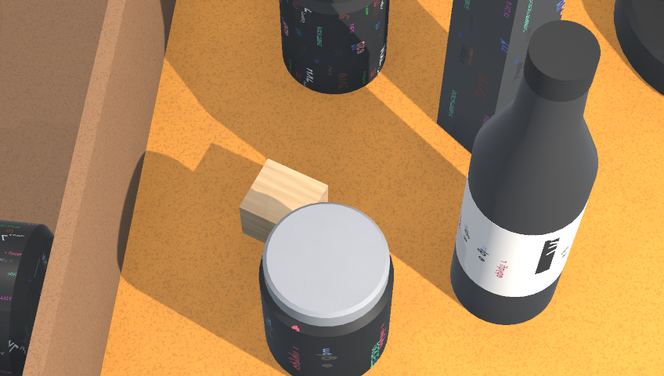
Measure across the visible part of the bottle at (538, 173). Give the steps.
Physical size ≈ 5.8 cm
Opposite edges: (471, 158), (592, 185)
Size in pixels = √((592 - 471)² + (185 - 158)²) = 124 px
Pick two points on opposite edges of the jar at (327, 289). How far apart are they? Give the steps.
Physical size ≈ 6.6 cm
Opposite edges: (260, 289), (392, 289)
Size in pixels = 392 - 260 = 132 px
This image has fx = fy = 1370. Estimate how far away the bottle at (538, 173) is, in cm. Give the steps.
Distance = focal length × physical size / size in pixels = 1370 × 5.8 / 124 = 64.1 cm
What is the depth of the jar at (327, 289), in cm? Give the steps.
Distance = focal length × physical size / size in pixels = 1370 × 6.6 / 132 = 68.5 cm
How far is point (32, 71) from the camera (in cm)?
83.5
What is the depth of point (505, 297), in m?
0.728
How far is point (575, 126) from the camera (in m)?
0.605
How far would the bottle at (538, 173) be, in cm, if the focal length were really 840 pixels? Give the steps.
Distance = focal length × physical size / size in pixels = 840 × 5.8 / 124 = 39.3 cm
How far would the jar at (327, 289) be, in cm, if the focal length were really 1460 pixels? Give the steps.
Distance = focal length × physical size / size in pixels = 1460 × 6.6 / 132 = 73.0 cm
